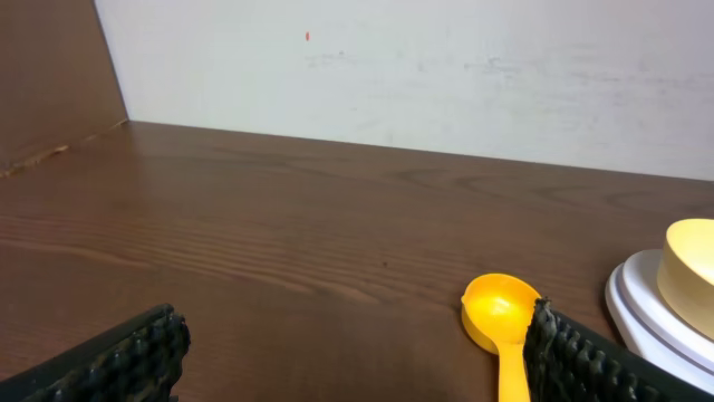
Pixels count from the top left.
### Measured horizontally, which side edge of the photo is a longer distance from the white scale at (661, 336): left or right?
Left.

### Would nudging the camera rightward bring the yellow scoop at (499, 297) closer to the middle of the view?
Yes.

